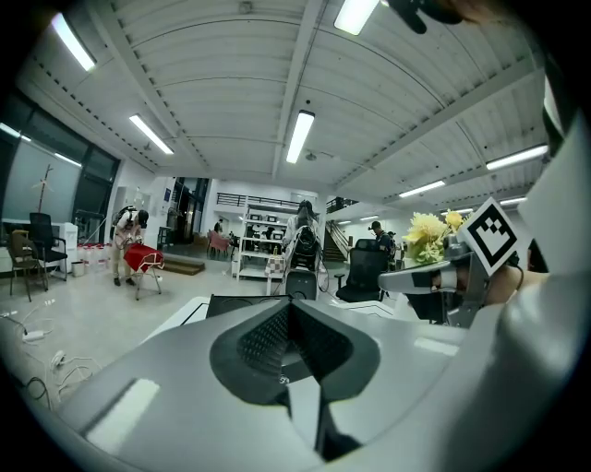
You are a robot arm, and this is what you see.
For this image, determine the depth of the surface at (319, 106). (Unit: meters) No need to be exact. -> about 1.5 m
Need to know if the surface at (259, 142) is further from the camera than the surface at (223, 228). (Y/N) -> N
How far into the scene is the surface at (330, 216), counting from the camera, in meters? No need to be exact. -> about 5.3 m
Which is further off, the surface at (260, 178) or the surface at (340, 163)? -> the surface at (260, 178)
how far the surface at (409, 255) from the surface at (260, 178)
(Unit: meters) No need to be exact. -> about 4.1 m
